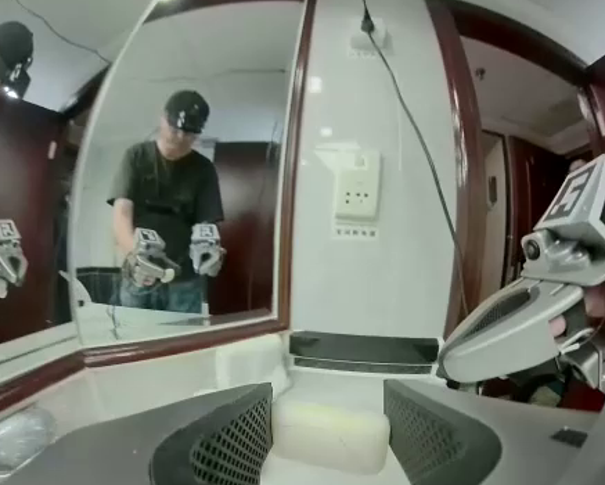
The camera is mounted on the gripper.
(1) does the spot at pixel (254, 284) exceed 0.2 meters in distance from the camera
(yes/no)
Solution: Yes.
(2) What is the depth value of the spot at pixel (357, 322)? (Unit: m) Tell me briefly.
Solution: It's roughly 0.415 meters from the lens.
(3) what is distance of the spot at pixel (260, 92) to the camera
(Unit: m) Tell me briefly.
Solution: 0.534 meters from the camera.
